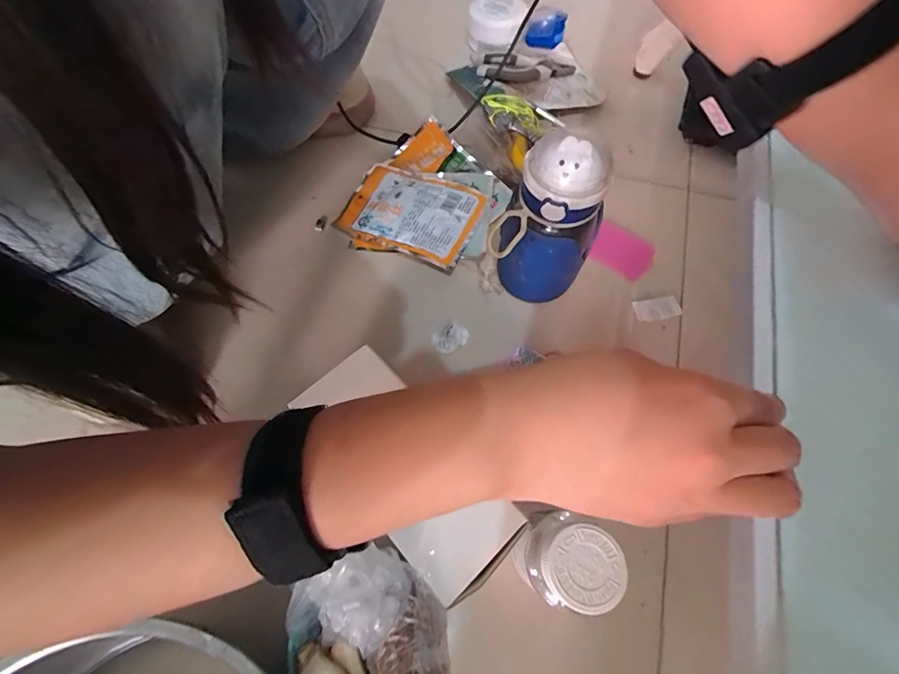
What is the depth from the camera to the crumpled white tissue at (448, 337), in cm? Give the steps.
Edge pixels: (436, 350), (465, 327)
Physical span across the line of sight ≈ 4.1 cm
Span in pixels = √((465 − 436)² + (350 − 327)²) = 37 px
Focal length ≈ 400 px
Depth = focal length × physical span ÷ span in pixels = 400 × 4.1 ÷ 37 = 44.3 cm
